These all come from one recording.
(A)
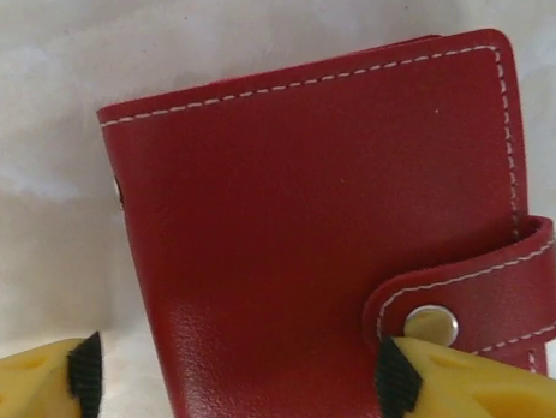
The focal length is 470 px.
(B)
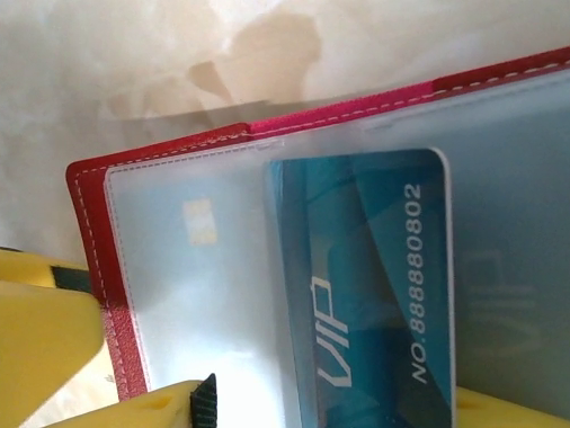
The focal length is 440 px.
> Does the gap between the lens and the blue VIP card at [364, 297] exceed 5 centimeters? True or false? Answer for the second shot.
True.
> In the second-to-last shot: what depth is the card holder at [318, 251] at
9.1 centimeters.
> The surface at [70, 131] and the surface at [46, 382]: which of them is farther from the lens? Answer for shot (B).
The surface at [70, 131].
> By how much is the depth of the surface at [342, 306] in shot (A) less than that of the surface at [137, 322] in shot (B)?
3.4 centimeters.
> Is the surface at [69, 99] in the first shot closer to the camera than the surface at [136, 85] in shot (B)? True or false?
True.
